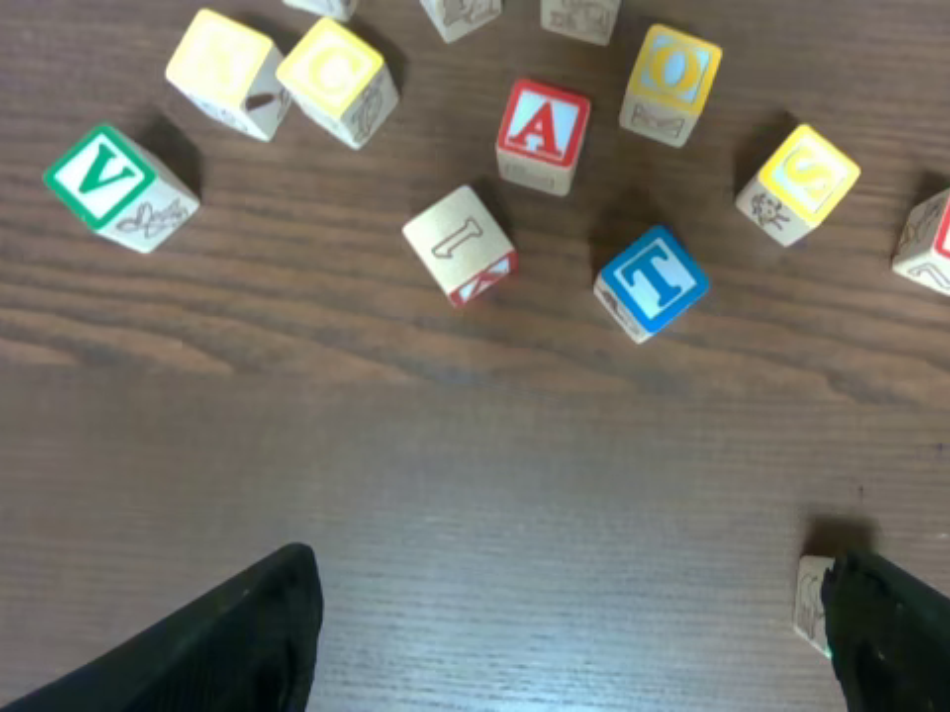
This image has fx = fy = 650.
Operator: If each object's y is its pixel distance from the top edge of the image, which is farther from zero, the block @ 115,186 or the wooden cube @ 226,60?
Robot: the block
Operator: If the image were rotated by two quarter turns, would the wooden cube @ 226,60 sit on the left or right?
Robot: right
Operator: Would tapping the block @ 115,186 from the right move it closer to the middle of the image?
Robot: no
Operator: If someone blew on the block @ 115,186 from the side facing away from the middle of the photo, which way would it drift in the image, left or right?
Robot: right
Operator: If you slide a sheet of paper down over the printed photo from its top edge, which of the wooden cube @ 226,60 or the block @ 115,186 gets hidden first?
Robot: the wooden cube
